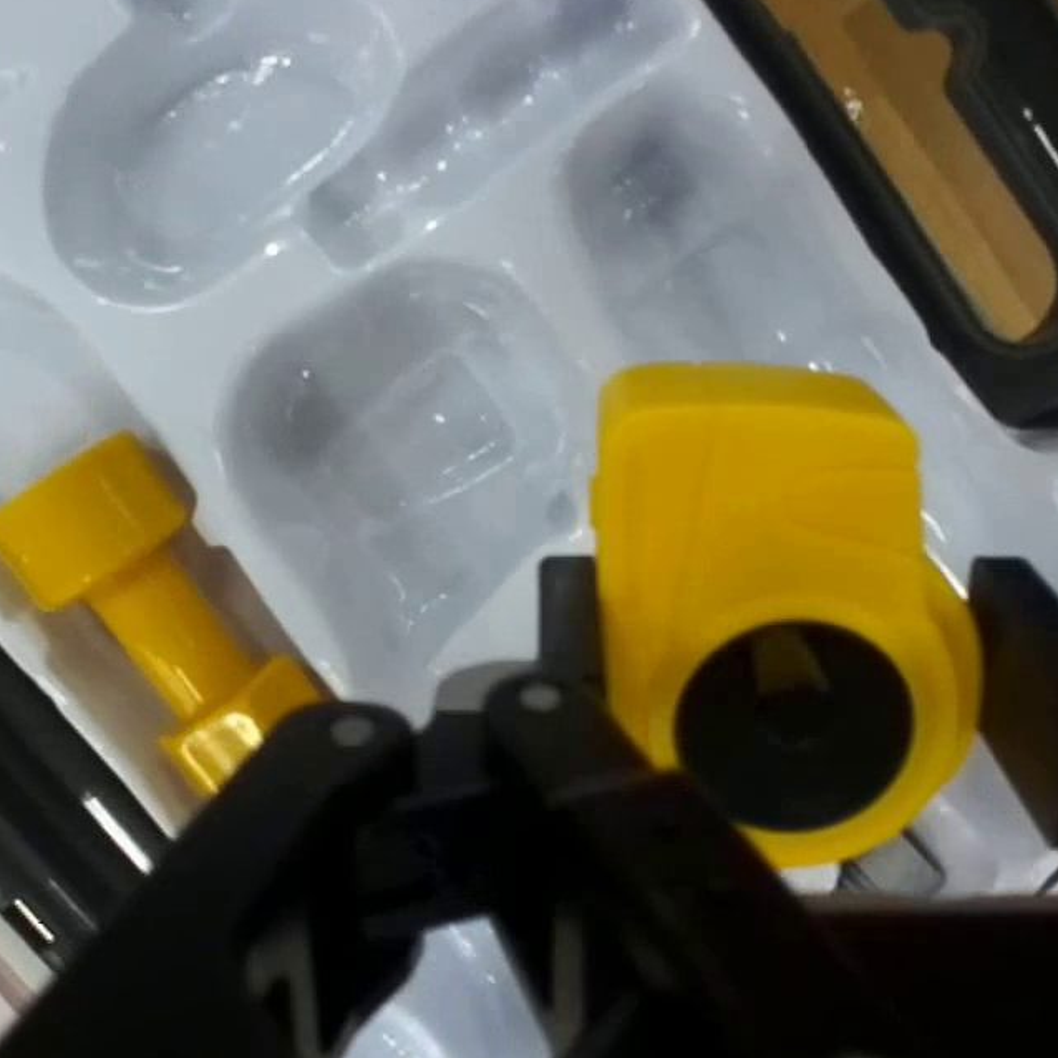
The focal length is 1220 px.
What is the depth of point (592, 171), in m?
0.21
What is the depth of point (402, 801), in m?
0.11
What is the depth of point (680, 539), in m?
0.15
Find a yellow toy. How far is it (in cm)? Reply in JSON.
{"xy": [786, 626], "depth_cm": 15.3}
